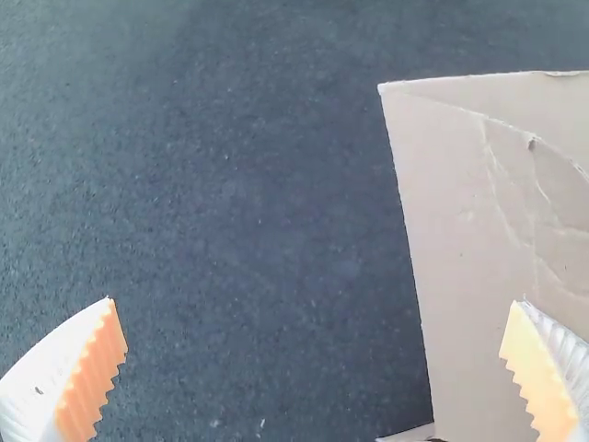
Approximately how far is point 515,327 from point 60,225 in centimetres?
27.2

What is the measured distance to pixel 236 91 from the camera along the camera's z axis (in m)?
0.33

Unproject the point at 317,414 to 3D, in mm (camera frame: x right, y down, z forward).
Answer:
(0, 97, 252)

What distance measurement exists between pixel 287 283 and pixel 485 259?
13.6 centimetres

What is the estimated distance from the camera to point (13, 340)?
0.25 meters

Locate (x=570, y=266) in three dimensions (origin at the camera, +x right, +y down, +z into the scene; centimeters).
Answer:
(9.9, 1.4, 17.6)

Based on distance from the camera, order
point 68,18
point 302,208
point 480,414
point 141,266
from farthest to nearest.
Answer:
point 68,18
point 302,208
point 141,266
point 480,414

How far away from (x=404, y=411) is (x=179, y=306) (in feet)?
0.45

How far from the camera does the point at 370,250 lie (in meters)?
0.29

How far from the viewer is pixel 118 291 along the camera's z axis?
0.27m

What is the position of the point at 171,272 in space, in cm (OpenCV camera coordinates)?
(-8.3, 2.4, 27.8)

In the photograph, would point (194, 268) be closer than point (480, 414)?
No

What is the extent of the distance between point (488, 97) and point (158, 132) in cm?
22.0

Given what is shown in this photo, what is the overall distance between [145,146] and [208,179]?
51mm

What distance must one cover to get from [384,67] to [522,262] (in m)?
0.22

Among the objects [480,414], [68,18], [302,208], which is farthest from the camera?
[68,18]

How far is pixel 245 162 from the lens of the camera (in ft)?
1.02

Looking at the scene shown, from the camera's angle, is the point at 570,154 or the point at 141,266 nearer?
the point at 570,154

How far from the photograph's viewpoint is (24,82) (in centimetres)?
33.1

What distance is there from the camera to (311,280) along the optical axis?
28.3 cm

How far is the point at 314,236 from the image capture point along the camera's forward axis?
0.29 meters

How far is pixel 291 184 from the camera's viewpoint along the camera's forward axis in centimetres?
30.6
